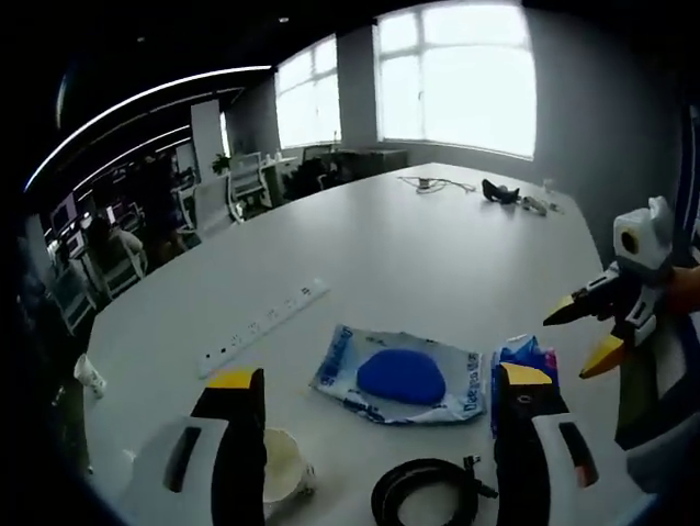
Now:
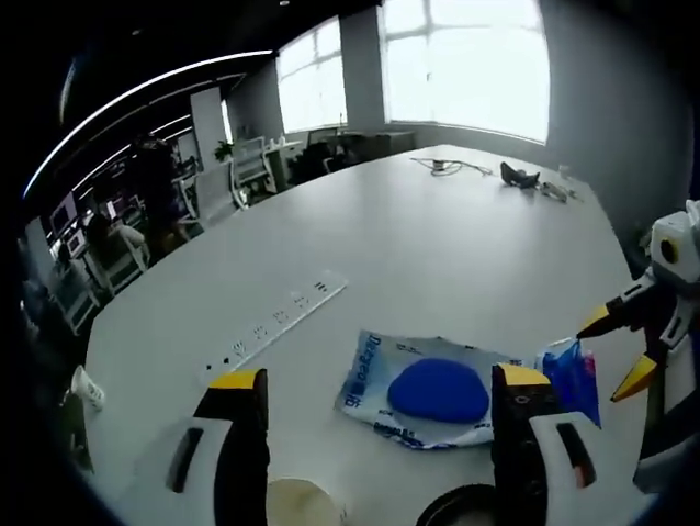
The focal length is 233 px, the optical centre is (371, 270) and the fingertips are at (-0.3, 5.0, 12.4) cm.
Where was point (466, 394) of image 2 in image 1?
[424, 379]
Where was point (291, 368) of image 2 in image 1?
[278, 355]
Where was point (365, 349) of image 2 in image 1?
[339, 340]
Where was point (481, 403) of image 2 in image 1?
[437, 387]
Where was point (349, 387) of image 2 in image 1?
[323, 369]
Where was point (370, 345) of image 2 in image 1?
[343, 336]
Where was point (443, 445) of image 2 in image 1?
[403, 420]
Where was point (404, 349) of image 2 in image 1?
[372, 341]
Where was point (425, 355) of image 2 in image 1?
[390, 346]
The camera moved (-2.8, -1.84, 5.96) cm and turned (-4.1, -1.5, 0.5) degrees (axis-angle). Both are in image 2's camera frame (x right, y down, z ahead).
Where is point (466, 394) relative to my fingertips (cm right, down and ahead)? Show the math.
Same point in image 1: (424, 379)
Lens distortion: too large to triangulate
Depth by eye ≈ 21.1 cm
Right of the camera ≈ 10.3 cm
Down from the camera ≈ 13.4 cm
From the fingertips = (right, down, depth) - fingertips = (10.3, 13.4, 21.1) - (-0.3, 5.0, 12.4) = (10.6, 8.4, 8.7) cm
If I closed now, would that point be between the fingertips? no
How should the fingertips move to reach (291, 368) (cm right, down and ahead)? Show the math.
Same point in image 1: (278, 355)
Lens distortion: noticeable, but triangulation still works here
Corrected for the turn = (278, 355) rotated by (4.1, 1.5, -0.5) degrees = (288, 337)
Disparity in y = 337 - 368 = -31 px
Pixels from centre = 337 - 270 = 67 px
Depth = (focal length · move down - pixels from centre · move ahead) / disparity = (233 · (-1.84) - 67 · 5.96) / (-31) = (-428.72 - 399.32) / (-31) = -828.04 / (-31) = 26.7 cm
Right of the camera ≈ -10.3 cm
Down from the camera ≈ 12.5 cm
From the fingertips = (right, down, depth) - fingertips = (-10.3, 12.5, 26.7) - (-0.3, 5.0, 12.4) = (-10.0, 7.5, 14.3) cm
If I closed now, would that point be between the fingertips? no
